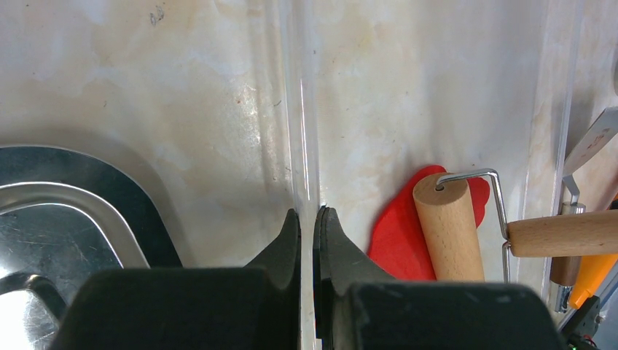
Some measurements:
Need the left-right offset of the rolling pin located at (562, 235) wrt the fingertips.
Right: 13.9 centimeters.

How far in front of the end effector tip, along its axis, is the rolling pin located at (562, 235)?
0.5 centimeters.

